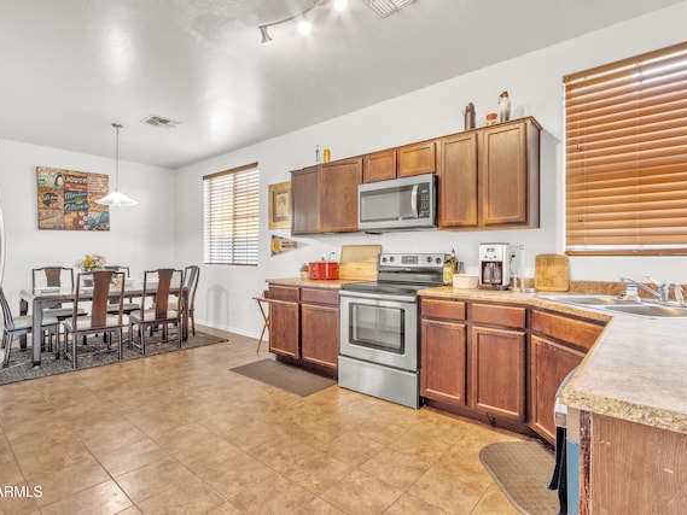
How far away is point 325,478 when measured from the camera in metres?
2.03

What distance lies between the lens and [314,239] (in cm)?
456

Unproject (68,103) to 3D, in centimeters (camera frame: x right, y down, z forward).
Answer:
(-281, -158, 387)

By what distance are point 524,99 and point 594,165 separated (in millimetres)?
757

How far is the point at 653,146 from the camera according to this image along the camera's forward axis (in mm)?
2462

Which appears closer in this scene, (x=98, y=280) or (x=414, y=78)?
(x=414, y=78)

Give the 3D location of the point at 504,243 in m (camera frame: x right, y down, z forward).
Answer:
(1.28, -0.12, 3.03)

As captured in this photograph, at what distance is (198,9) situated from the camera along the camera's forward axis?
239 centimetres

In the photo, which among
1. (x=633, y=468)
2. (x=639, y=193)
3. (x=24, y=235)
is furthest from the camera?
(x=24, y=235)

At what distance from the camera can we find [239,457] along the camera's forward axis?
2224 mm

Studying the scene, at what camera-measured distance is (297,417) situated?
2763 mm

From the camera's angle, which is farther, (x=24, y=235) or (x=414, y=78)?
(x=24, y=235)

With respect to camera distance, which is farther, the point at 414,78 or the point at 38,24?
the point at 414,78

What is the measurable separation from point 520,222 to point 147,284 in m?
4.41

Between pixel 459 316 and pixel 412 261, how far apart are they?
94cm

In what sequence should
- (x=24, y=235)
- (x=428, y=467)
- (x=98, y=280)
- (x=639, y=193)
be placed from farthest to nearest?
(x=24, y=235) > (x=98, y=280) > (x=639, y=193) > (x=428, y=467)

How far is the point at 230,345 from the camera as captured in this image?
488 centimetres

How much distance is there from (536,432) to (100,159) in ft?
22.0

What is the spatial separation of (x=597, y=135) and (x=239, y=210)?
14.7 ft

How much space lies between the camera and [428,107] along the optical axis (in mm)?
3560

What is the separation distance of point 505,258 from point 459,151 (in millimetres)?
905

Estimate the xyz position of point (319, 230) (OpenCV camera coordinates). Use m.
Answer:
(-0.26, -0.28, 4.03)

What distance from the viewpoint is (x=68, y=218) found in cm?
564
